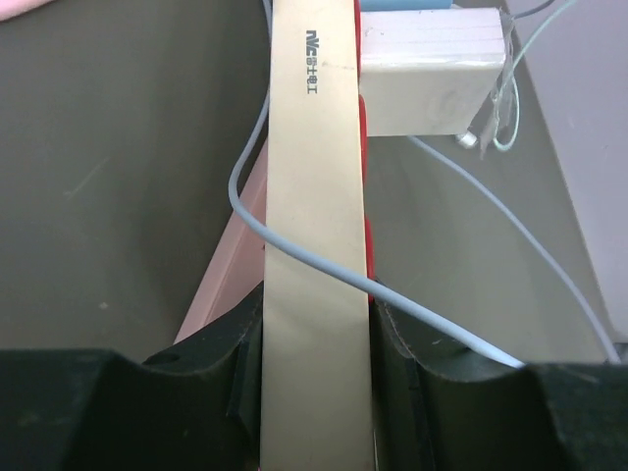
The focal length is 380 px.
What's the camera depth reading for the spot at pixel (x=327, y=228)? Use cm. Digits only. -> 10.8
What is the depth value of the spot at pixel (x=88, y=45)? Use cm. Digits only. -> 15.6
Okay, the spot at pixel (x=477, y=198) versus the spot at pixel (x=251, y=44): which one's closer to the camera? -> spot at pixel (x=251, y=44)
